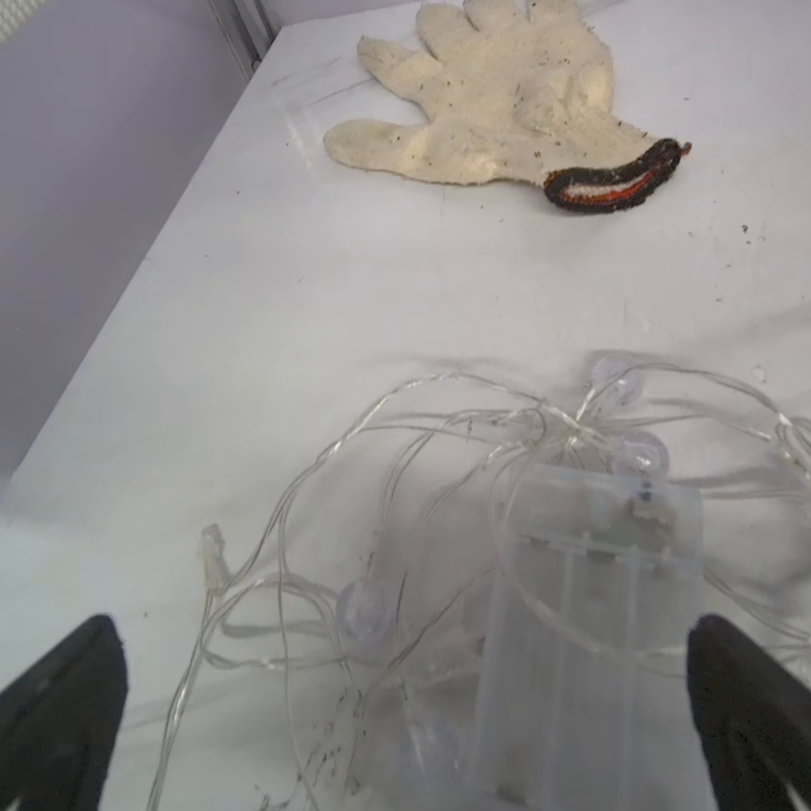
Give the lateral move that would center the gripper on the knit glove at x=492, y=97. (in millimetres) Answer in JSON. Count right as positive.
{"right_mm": 41}
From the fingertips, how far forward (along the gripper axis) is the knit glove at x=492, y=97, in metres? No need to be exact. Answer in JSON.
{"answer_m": 0.25}
